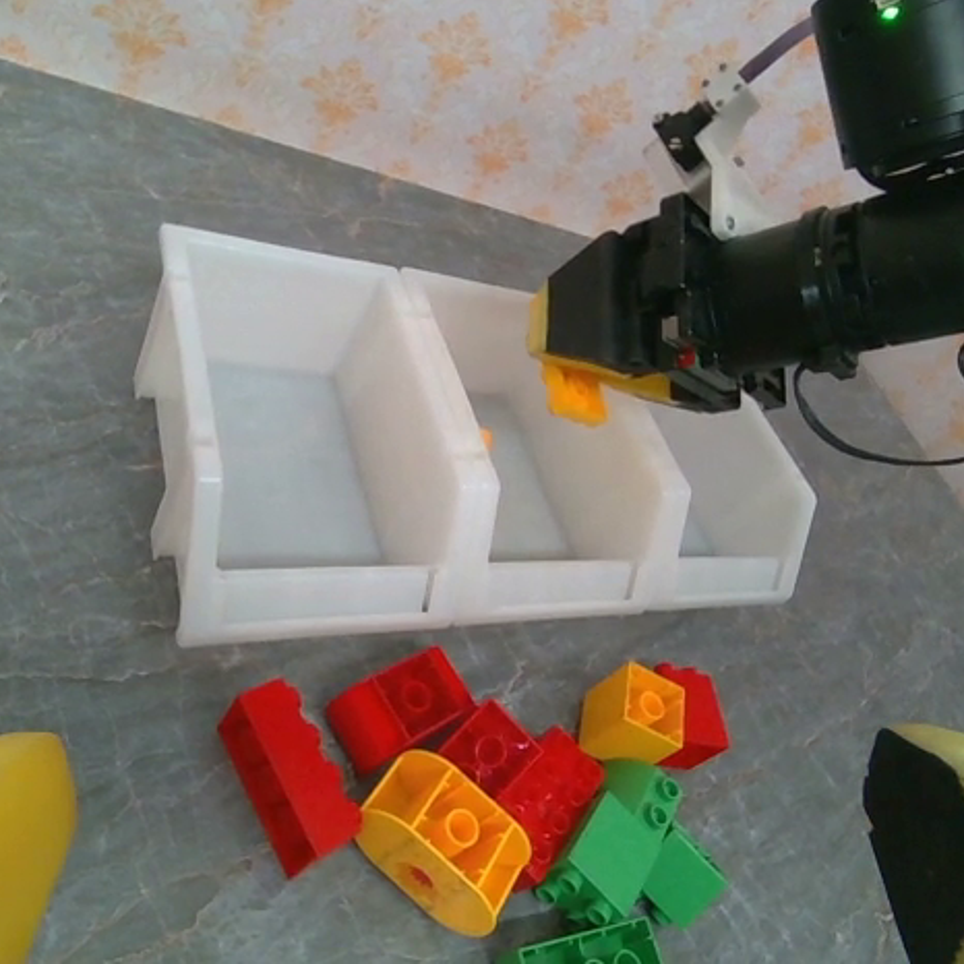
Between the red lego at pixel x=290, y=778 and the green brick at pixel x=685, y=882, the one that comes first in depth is the red lego.
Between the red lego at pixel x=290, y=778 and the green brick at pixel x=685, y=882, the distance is 179 millimetres.
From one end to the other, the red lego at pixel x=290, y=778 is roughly 63 millimetres.
